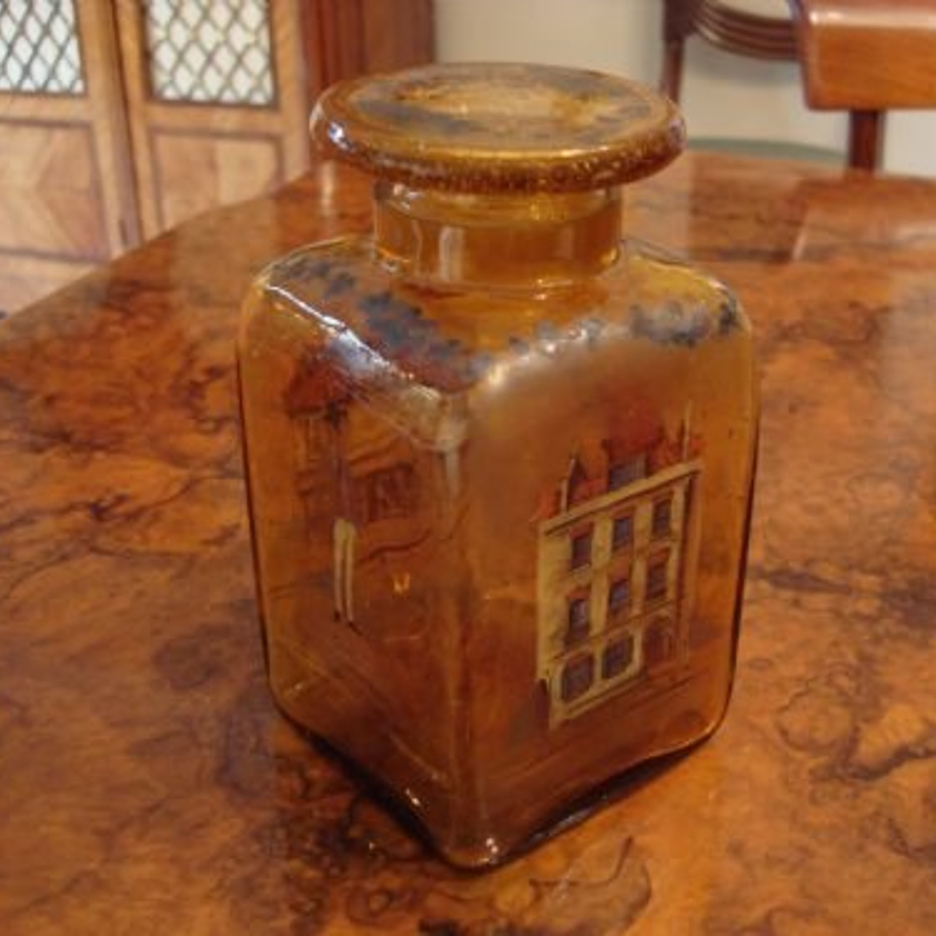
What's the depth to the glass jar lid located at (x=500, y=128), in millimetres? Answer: 422 mm
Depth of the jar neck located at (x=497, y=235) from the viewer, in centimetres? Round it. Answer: 43 cm
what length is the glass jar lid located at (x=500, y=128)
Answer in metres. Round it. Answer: 0.07 m
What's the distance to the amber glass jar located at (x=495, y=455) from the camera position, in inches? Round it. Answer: 17 in
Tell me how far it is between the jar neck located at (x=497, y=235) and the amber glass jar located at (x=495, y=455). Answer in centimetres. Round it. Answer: 4 cm
